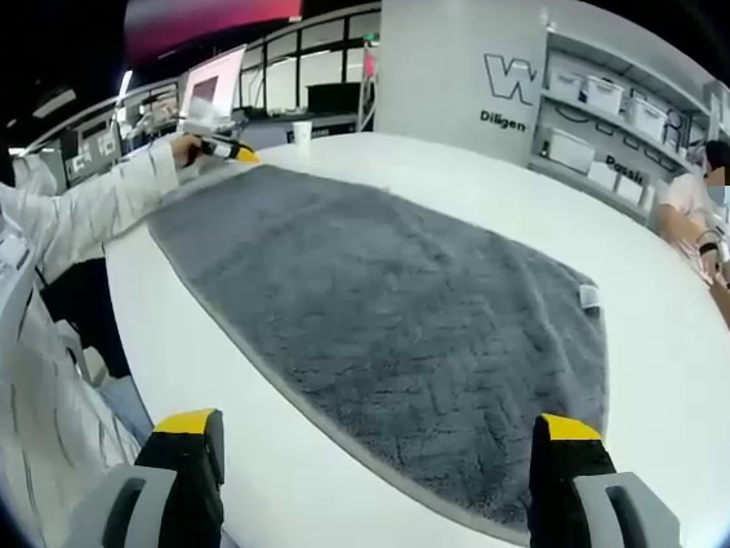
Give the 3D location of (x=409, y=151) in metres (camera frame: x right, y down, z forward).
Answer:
(0.144, -0.405, 0.825)

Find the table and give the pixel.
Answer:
(664, 359)

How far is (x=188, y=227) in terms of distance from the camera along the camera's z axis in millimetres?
351

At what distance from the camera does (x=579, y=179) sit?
152.9cm

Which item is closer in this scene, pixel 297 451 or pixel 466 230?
pixel 297 451

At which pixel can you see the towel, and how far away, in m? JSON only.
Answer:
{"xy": [381, 294], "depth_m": 0.237}

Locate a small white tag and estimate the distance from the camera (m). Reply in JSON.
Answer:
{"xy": [590, 297], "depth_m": 0.228}

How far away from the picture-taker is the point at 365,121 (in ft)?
8.683

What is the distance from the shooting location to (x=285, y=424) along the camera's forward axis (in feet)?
0.465

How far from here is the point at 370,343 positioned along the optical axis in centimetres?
19.4

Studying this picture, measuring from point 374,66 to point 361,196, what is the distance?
2774 millimetres

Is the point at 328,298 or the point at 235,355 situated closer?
the point at 235,355

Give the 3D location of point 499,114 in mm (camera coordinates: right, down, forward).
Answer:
(1284, -1578, 2074)

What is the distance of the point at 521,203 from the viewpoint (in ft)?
1.633

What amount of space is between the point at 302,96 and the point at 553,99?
3.920 metres

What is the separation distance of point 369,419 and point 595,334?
239 millimetres

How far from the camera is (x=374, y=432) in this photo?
0.139m

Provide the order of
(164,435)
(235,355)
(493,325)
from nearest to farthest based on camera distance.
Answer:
(164,435) → (235,355) → (493,325)

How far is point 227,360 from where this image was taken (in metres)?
0.177

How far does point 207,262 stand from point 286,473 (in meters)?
0.244
